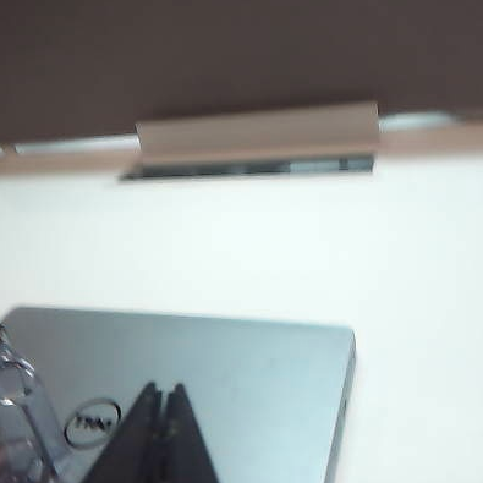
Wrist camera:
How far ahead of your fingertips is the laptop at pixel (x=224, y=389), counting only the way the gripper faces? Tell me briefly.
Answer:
192 millimeters forward.
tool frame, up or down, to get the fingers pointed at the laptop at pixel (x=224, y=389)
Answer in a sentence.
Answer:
You'd move down.
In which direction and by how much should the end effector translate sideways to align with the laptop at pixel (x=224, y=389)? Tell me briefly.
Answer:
9 millimeters to the right, more or less.
